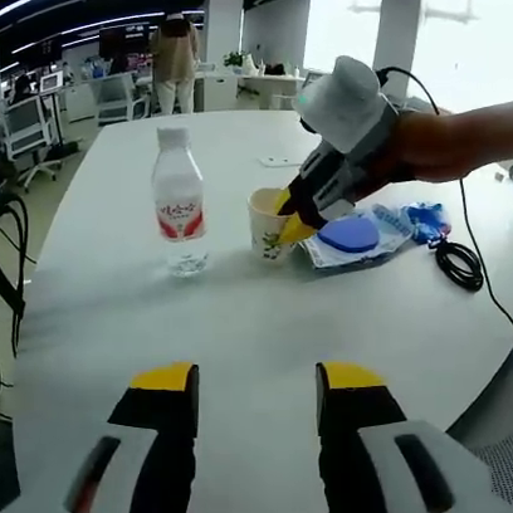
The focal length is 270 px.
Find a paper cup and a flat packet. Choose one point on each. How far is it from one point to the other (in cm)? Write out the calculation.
Paper cup: at (269, 221), depth ≈ 28.6 cm
Flat packet: at (376, 242), depth ≈ 37.5 cm
Offset across the image ≈ 16.8 cm
Depth offset = 37.5 − 28.6 = 8.9 cm
Distance = √(offset across the image² + depth offset²) = √(16.8² + 8.9²) = 19.0 cm
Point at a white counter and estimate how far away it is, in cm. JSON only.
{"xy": [225, 327], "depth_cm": 26.5}
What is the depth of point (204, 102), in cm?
275.6
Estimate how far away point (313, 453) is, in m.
0.171
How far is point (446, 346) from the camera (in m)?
0.250
